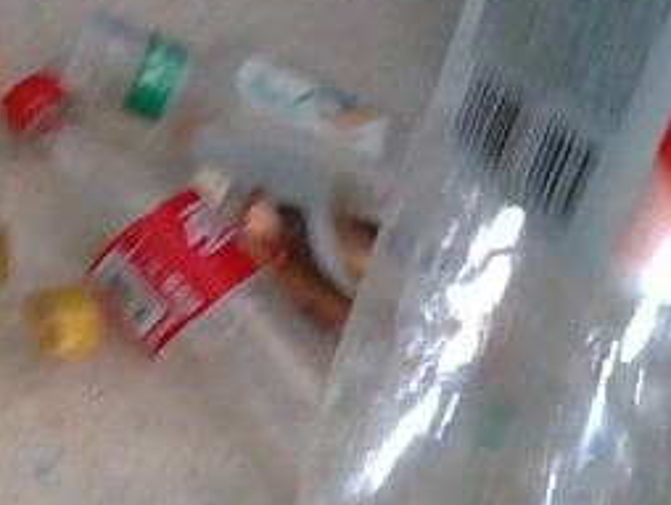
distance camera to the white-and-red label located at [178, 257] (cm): 41.2
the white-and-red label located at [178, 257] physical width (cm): 5.8
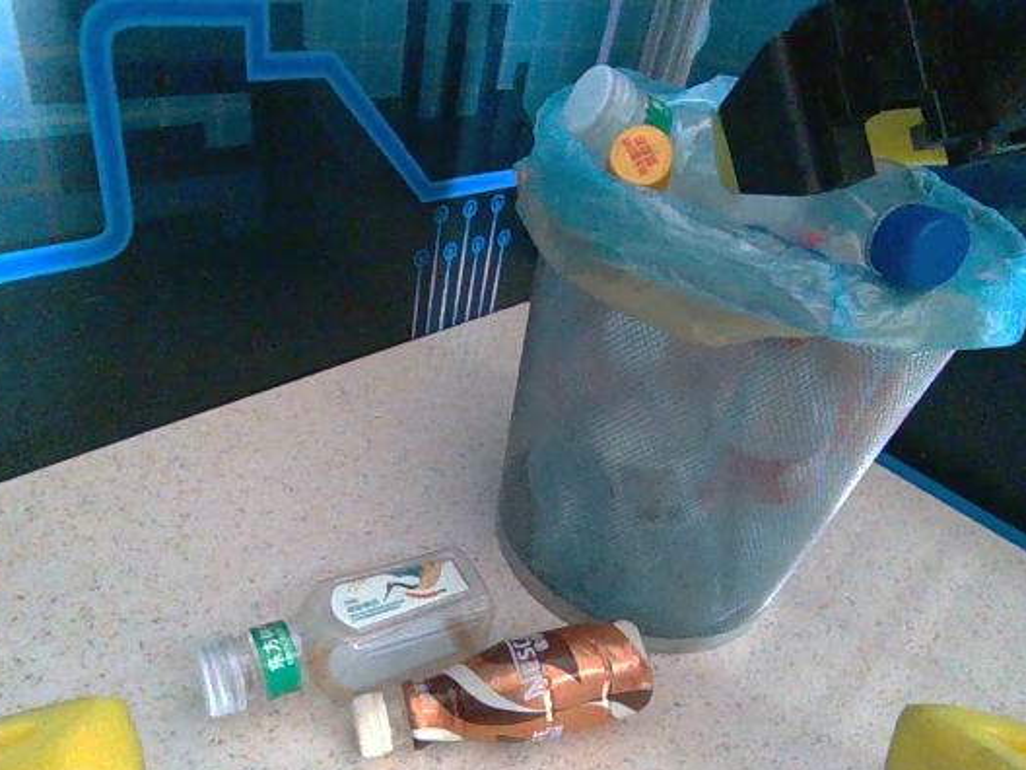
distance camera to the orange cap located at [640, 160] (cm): 33.3
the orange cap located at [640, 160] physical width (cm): 2.7
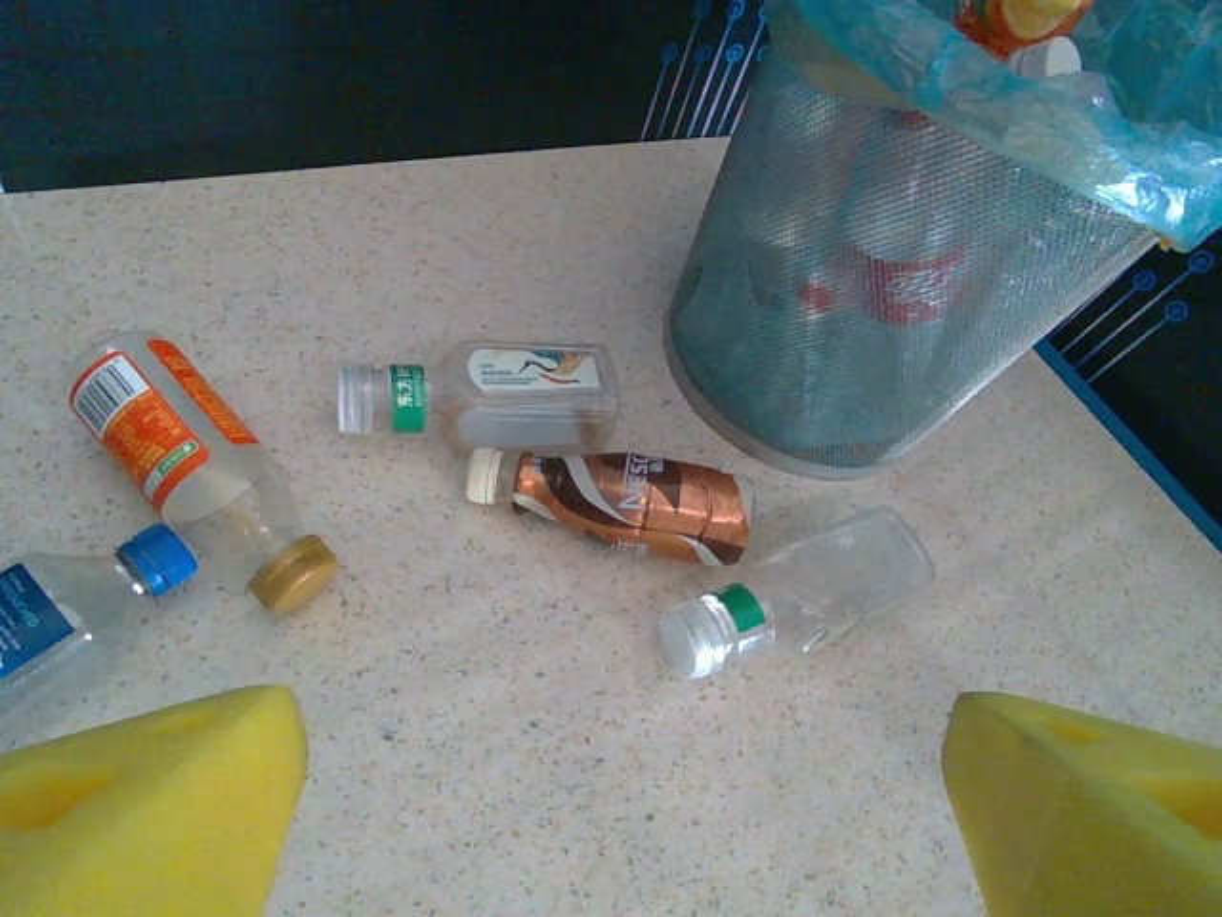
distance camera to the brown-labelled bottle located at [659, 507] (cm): 41.2
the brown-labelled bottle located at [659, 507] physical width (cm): 4.9
